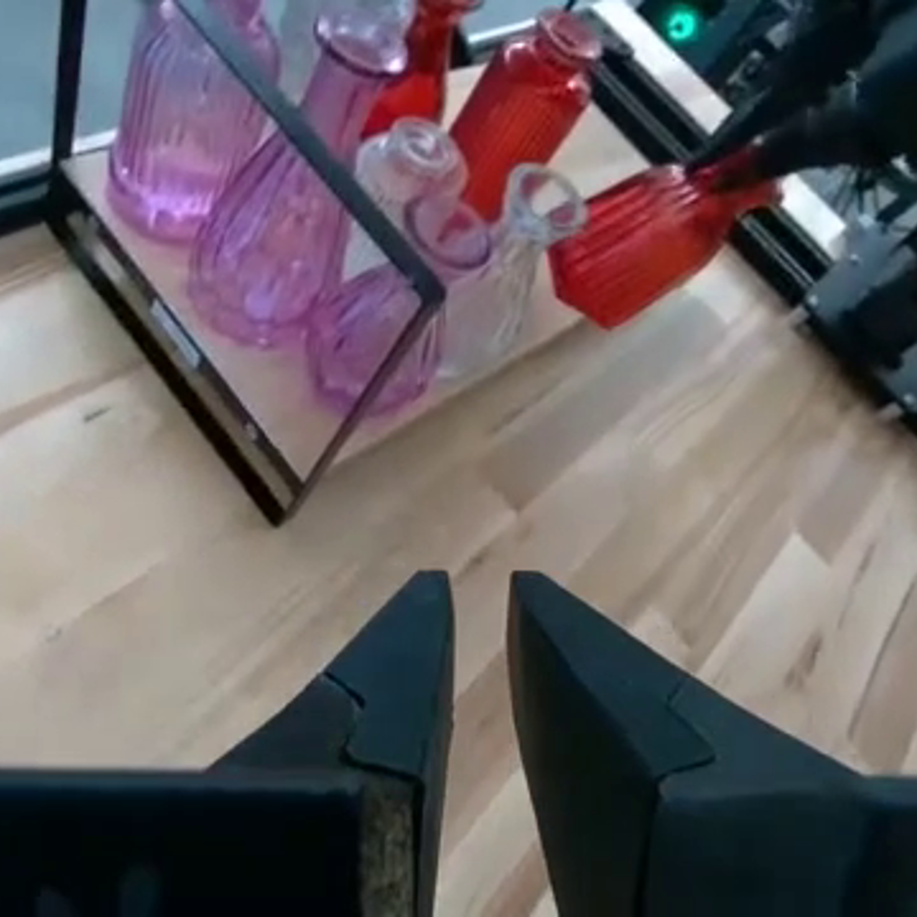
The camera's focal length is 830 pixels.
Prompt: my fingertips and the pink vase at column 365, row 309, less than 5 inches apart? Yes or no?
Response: No

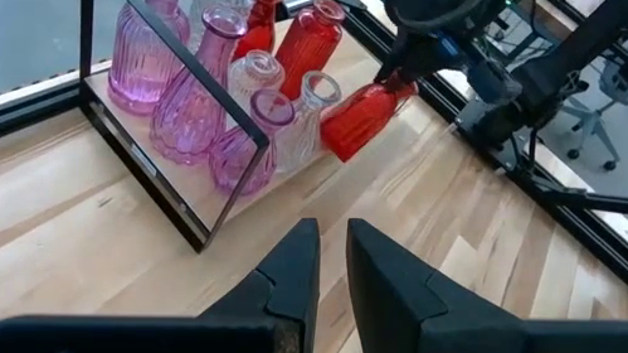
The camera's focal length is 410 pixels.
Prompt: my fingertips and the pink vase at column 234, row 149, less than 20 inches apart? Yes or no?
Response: Yes

